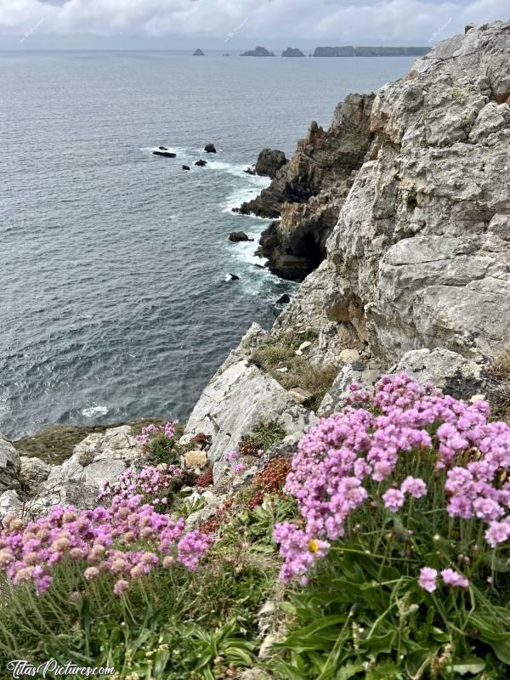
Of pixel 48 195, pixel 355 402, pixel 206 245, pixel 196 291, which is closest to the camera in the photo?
pixel 355 402

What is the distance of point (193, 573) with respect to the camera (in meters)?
5.95

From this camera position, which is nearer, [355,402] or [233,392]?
[355,402]

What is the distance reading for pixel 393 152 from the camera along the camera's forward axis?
1734 centimetres

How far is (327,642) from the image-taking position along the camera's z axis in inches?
177

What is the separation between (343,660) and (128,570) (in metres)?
2.32

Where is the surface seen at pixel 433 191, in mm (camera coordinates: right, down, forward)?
(4838, -4029, 14352)

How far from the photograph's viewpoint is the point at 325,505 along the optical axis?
14.9 feet

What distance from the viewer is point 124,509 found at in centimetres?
618

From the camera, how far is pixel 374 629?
14.1ft

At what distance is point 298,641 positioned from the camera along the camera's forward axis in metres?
4.53

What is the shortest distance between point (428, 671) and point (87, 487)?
13.3m

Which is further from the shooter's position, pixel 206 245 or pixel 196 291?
pixel 206 245

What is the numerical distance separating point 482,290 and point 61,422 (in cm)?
2661

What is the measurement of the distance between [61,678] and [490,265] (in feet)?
36.2

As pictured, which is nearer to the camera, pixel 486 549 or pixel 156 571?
pixel 486 549

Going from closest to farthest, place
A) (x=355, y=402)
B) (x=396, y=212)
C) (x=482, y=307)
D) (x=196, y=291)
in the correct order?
(x=355, y=402)
(x=482, y=307)
(x=396, y=212)
(x=196, y=291)

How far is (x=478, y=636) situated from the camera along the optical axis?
414 centimetres

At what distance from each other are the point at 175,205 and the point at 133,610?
209ft

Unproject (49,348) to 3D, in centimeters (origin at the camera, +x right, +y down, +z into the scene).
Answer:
(-1449, 63, 3728)

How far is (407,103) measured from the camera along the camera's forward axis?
16266mm

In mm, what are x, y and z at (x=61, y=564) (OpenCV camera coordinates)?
(-2069, 2405, 5652)

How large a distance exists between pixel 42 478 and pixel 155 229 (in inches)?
1661
